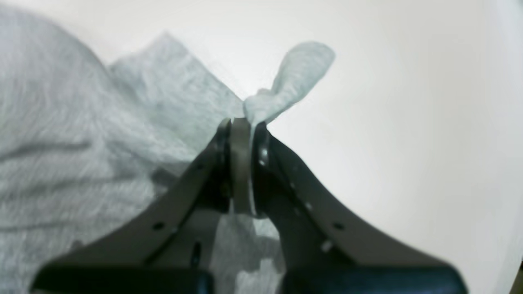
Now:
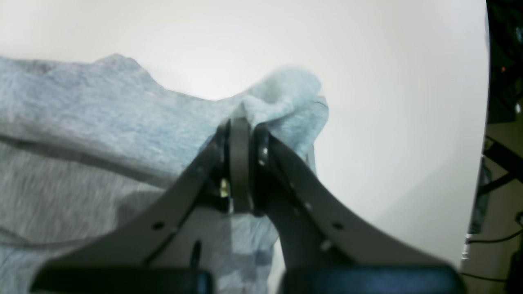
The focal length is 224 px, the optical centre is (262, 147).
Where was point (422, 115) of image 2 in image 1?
[466, 253]
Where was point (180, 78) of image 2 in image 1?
hidden
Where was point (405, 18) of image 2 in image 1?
[451, 133]
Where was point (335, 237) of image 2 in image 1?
on the gripper
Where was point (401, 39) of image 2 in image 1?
[444, 160]
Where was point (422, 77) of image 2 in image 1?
[469, 205]
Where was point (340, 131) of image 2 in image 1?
hidden
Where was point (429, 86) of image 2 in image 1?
[478, 215]
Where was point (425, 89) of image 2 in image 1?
[472, 219]
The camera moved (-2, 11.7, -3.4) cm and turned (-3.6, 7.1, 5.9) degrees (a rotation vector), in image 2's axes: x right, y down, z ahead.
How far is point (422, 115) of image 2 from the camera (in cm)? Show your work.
In image 1: (466, 253)
Lens distortion: small
Without the rotation = (466, 253) rotated by (3.6, -7.1, -5.9) degrees = (424, 210)
Shift in y = 210 - 115 = 95 px
Pixels from centre = 210 - 147 = 63 px
Depth = (focal length * move down - pixels from centre * move ahead) / shift = (224 * 11.7 - 63 * (-3.4)) / 95 = (2620.8 - (-214.2)) / 95 = 2835 / 95 = 29.8 cm
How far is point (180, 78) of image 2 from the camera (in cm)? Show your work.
In image 1: hidden, so can't triangulate
Estimated depth: about 18.6 cm
